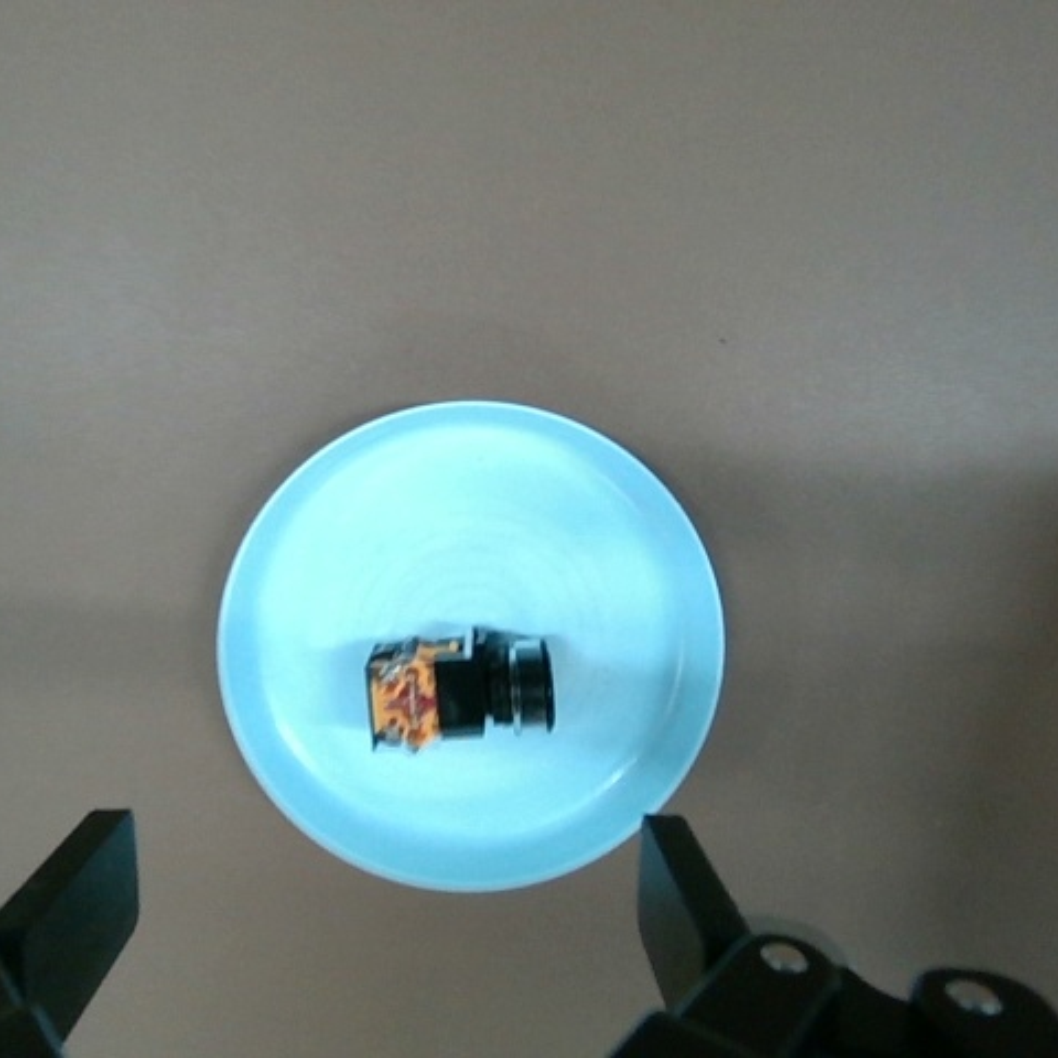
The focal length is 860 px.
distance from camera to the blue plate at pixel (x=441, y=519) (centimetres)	32.1
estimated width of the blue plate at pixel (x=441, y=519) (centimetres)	18.6
